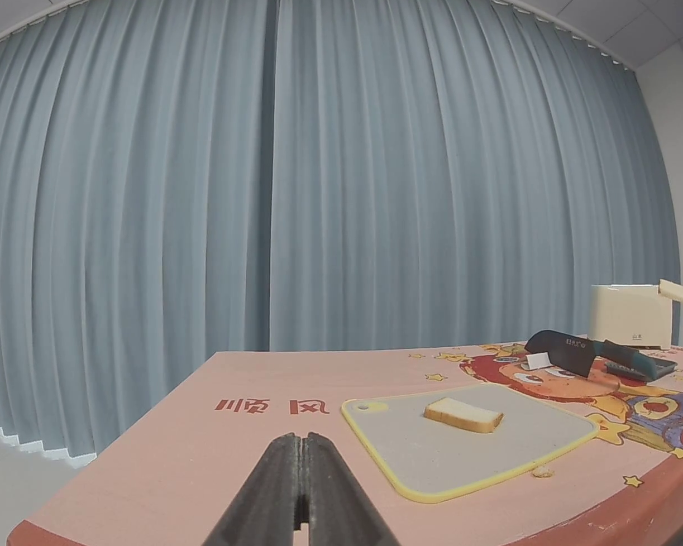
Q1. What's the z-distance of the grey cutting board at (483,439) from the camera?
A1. 25.6 cm

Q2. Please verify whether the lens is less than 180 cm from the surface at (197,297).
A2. yes

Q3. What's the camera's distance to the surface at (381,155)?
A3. 126.7 cm

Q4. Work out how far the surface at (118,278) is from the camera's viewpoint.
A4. 103.2 cm

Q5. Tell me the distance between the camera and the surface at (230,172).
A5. 113.6 cm

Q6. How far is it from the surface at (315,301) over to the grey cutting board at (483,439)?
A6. 95.4 cm

